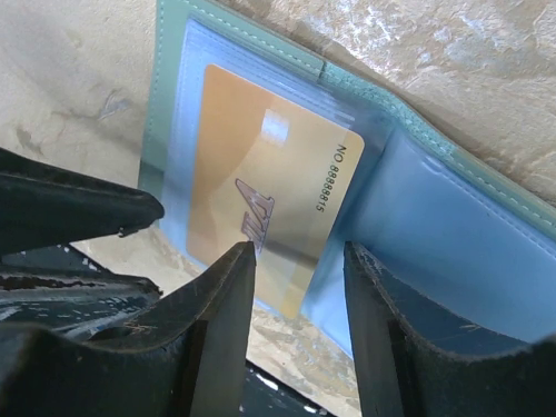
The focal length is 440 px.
To be level with the gold card, the gripper must still advance 15 millimeters.
To be in line with the gold card, the fingertips should slide 6 millimeters to the left.
The lateral move that lines the hand up with the card holder seen at (476,244) is 49 millimeters to the right.
